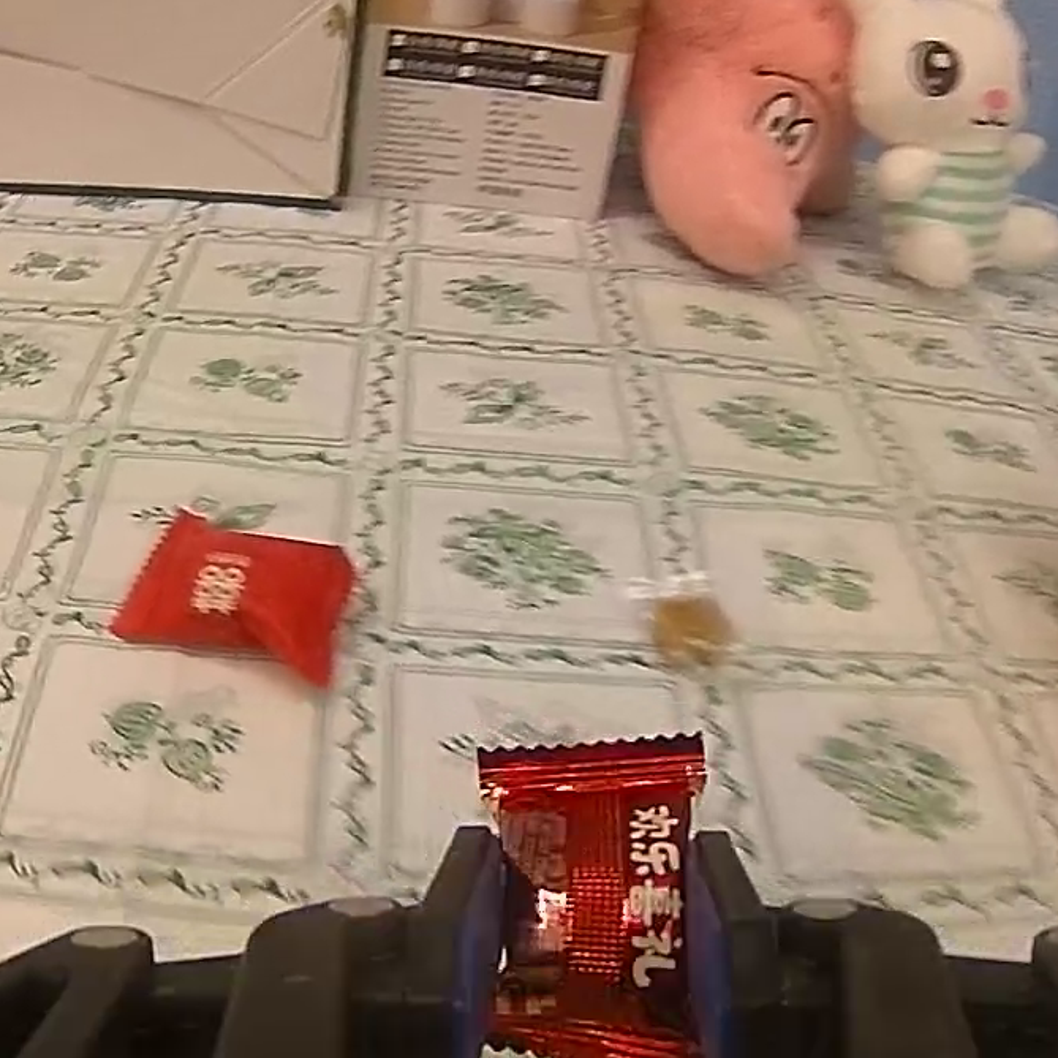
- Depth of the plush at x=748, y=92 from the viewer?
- 570 mm
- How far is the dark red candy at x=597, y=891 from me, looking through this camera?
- 150 mm
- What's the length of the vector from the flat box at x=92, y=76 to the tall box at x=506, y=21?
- 202 mm
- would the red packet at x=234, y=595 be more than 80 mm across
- no
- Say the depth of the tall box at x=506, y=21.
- 527 mm
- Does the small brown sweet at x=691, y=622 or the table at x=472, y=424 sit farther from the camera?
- the table
